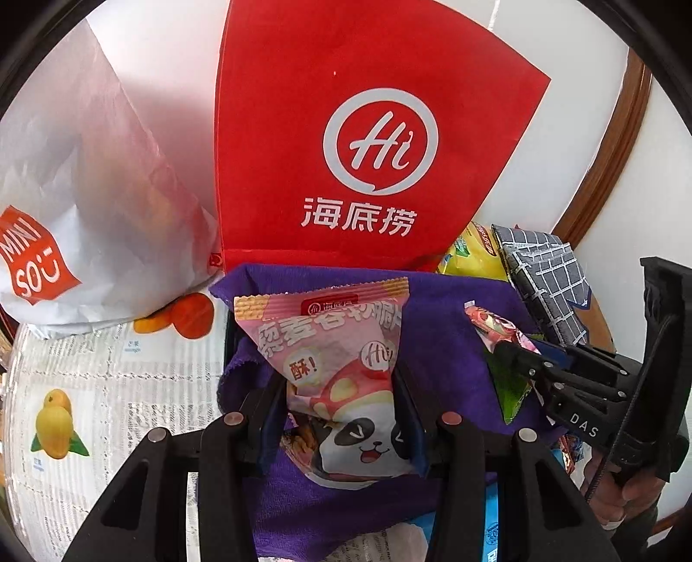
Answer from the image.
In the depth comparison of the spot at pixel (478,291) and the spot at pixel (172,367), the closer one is the spot at pixel (172,367).
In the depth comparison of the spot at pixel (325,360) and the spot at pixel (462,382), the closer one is the spot at pixel (325,360).
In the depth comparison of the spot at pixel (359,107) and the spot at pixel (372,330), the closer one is the spot at pixel (372,330).
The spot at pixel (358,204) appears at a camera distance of 7.8 in.
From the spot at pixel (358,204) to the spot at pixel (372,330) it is 5.1 in.
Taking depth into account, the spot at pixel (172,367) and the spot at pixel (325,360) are 6.3 in apart.
